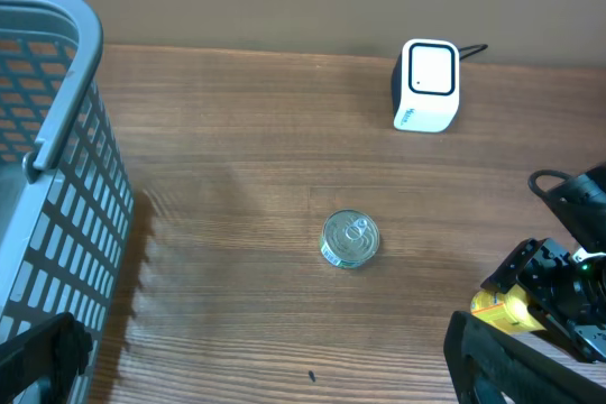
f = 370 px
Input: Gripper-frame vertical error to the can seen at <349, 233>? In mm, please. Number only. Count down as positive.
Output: 176
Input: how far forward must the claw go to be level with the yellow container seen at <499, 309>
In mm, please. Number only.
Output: 222
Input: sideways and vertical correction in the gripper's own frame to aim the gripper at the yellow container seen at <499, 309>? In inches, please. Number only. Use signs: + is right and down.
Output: [9.8, 7.7]
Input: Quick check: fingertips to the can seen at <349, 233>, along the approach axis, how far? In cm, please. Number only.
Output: 34.3
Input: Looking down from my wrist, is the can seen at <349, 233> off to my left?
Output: No
